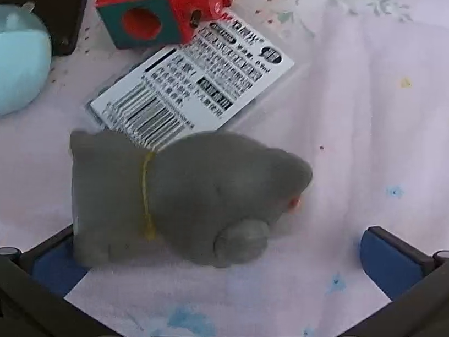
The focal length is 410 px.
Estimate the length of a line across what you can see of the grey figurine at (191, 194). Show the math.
Physical size ≈ 4.0 cm
Edge pixels: (191, 134), (193, 263)
Size in pixels = √((193 − 191)² + (263 − 134)²) = 129 px
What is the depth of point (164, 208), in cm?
11.7
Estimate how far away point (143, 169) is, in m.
0.12
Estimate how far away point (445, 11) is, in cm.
20.3
